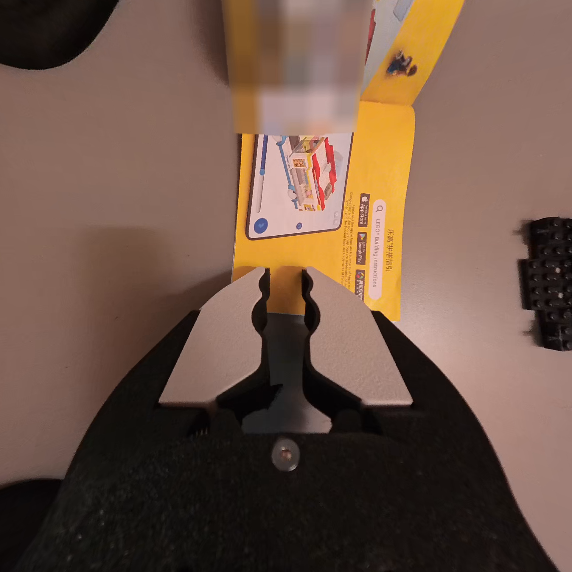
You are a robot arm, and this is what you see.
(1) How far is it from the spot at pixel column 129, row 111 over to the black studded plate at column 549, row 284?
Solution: About 28.6 centimeters.
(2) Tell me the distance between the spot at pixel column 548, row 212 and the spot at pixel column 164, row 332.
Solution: About 25.7 centimeters.
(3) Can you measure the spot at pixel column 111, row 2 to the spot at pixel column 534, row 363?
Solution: About 34.9 centimeters.
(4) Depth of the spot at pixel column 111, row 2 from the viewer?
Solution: About 15.0 centimeters.
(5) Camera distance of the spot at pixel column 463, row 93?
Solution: About 15.9 centimeters.
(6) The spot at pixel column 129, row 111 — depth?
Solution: About 15.1 centimeters.
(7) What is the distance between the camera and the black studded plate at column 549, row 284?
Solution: About 15.1 centimeters.
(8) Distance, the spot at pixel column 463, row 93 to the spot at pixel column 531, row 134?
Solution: About 5.3 centimeters.
